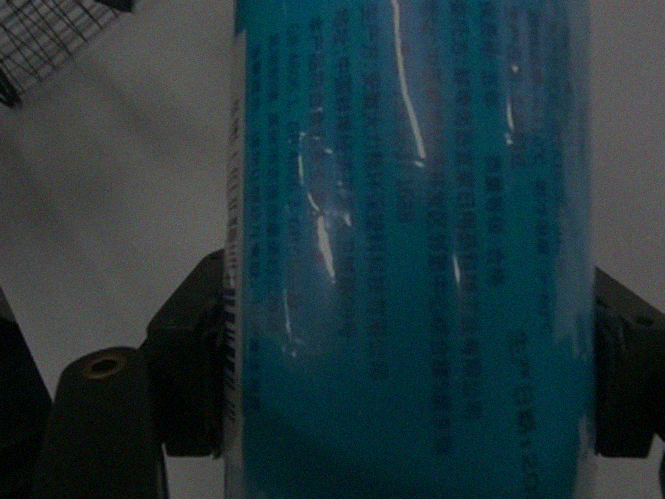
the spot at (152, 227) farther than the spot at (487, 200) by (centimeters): 18
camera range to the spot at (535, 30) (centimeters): 6
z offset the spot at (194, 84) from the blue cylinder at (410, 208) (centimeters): 20
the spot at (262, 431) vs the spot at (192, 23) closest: spot at (262, 431)
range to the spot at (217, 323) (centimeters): 8
